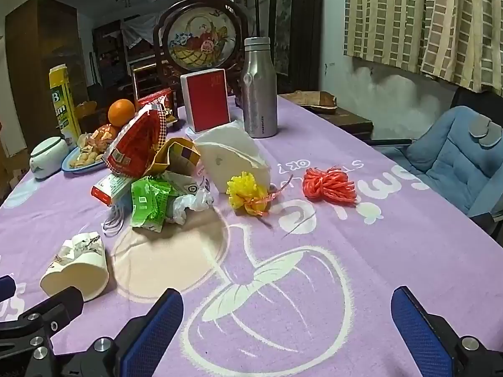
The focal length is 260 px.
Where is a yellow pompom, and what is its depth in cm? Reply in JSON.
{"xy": [245, 190], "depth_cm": 29.2}
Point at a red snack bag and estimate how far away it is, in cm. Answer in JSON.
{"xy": [137, 142], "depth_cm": 29.4}
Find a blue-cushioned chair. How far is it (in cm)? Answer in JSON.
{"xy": [459, 159], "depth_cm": 72.4}
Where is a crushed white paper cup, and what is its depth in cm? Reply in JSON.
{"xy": [77, 267], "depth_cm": 19.0}
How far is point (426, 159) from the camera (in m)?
0.862
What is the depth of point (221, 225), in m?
0.303
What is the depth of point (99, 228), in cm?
30.0
